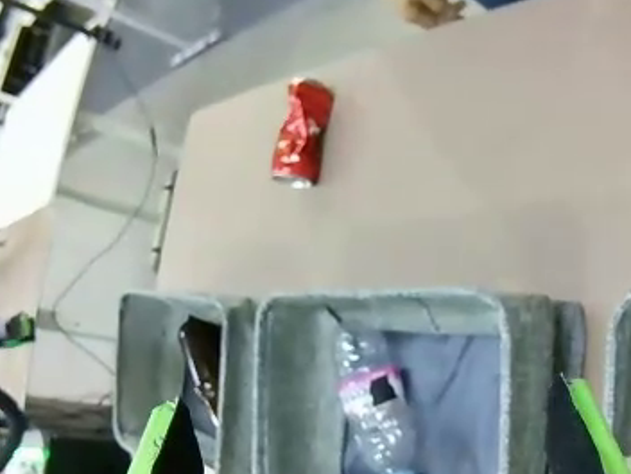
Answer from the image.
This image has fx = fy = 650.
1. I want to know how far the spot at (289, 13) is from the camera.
2634 millimetres
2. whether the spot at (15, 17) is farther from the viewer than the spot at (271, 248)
yes
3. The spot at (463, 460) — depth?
533 millimetres
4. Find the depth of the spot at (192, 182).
1056 millimetres
